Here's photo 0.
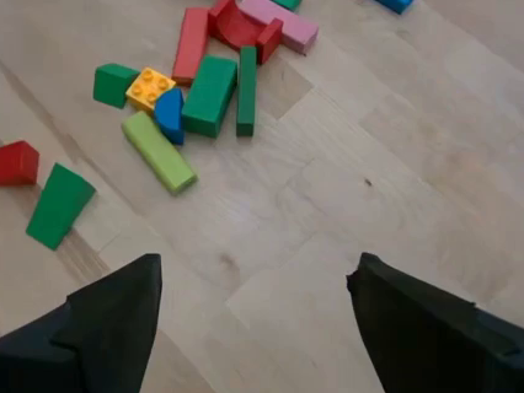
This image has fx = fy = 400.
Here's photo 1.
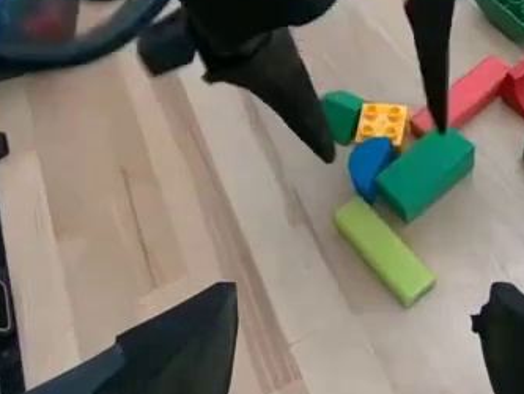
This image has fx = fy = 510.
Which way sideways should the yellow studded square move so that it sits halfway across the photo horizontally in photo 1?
Left.
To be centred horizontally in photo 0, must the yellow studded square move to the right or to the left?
Right.
